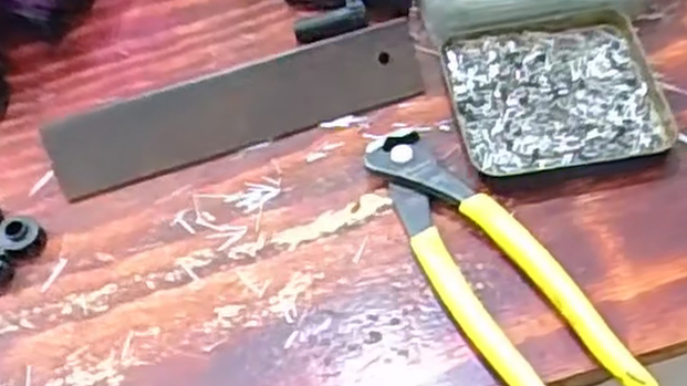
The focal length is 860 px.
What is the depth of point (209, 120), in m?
0.41
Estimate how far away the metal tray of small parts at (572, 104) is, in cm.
41.2
